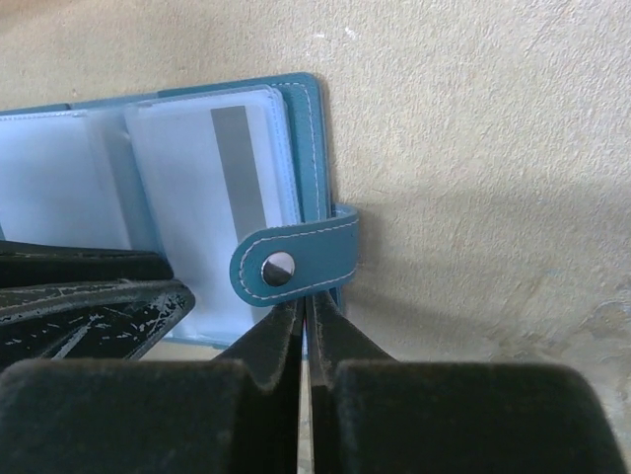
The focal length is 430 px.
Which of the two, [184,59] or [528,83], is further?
[184,59]

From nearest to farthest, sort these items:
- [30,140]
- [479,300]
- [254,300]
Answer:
[254,300] < [479,300] < [30,140]

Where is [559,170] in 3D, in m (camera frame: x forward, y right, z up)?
(0.118, 0.067, 0.018)

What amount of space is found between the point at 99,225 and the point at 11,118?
0.057 metres

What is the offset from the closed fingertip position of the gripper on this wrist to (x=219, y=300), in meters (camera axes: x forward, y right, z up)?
(0.019, -0.034, -0.007)

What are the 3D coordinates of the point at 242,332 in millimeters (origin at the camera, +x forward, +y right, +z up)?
(171, -30, -38)

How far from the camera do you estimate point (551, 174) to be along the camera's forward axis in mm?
119

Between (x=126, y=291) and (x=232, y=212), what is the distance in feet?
0.145

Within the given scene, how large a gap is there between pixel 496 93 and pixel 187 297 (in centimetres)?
11.7

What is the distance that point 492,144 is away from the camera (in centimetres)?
12.2

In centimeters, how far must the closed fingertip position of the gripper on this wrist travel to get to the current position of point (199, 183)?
5.3

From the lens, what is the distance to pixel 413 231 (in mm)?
138

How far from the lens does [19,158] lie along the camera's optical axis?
179 millimetres

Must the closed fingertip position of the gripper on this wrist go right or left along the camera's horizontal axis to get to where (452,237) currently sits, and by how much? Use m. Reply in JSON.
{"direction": "right", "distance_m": 0.046}

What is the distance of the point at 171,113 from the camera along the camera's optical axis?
14.9 cm

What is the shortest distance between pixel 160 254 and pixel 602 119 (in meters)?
0.153

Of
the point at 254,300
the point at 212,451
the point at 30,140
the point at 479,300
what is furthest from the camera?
the point at 30,140

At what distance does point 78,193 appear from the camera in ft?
0.567

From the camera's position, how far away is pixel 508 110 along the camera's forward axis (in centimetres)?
11.8

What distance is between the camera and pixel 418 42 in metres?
0.120

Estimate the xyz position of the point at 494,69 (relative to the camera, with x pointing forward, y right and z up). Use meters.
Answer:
(0.116, 0.048, 0.045)

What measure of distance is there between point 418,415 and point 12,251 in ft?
0.490

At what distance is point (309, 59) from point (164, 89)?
0.181 feet

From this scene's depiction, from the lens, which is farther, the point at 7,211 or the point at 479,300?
the point at 7,211

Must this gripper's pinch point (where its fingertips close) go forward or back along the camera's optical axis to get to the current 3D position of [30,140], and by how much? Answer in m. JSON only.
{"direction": "forward", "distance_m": 0.024}

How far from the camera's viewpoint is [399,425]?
0.031 m
